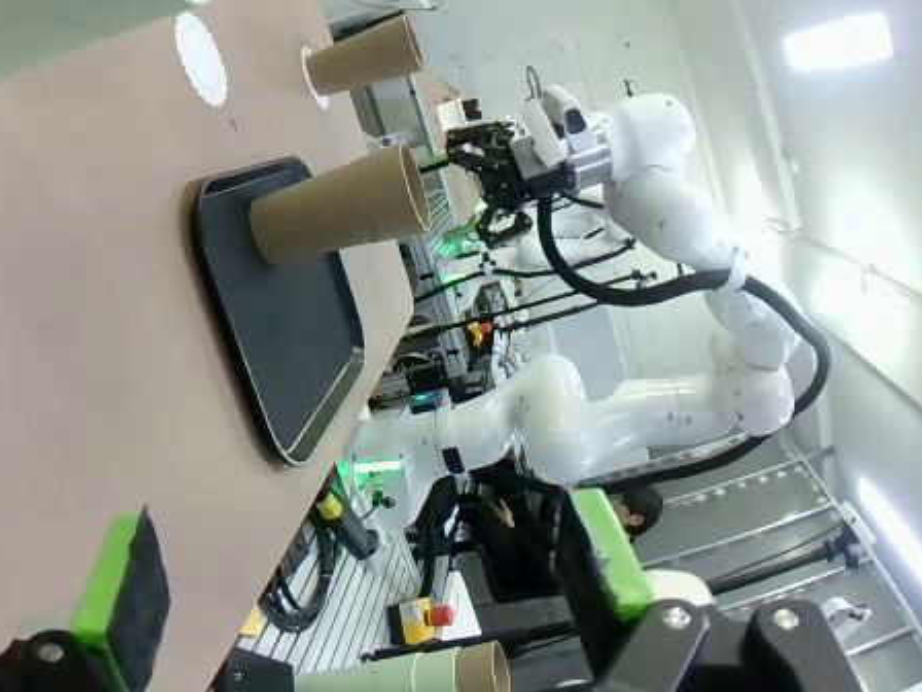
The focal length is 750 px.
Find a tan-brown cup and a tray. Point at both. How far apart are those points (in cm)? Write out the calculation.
Tan-brown cup: at (371, 200), depth ~ 64.8 cm
Tray: at (289, 318), depth ~ 77.6 cm
Gap in the image plane ~ 14.1 cm
Depth gap = 77.6 - 64.8 = 12.8 cm
Straight-line distance = sqrt(gap in the image plane**2 + depth gap**2) = sqrt(14.1**2 + 12.8**2) = 19.0 cm
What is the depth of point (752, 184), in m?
4.240
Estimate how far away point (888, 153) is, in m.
2.641
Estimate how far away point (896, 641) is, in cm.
285.2
